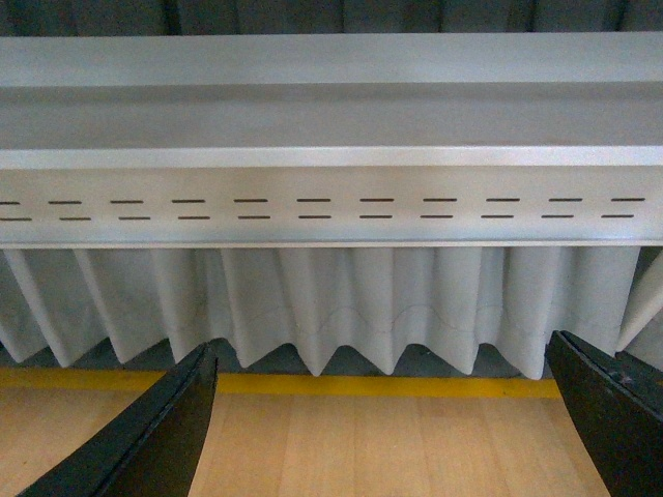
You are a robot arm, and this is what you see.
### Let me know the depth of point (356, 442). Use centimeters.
Around 70.9 centimeters.

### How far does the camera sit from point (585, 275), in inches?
Roughly 27.5 inches.

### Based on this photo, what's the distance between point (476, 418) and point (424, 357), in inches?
Estimated: 5.4 inches.

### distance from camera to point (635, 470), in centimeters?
I'd say 7.4 centimeters.

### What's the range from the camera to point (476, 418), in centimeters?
Roughly 72.8 centimeters.

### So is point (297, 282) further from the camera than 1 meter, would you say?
no

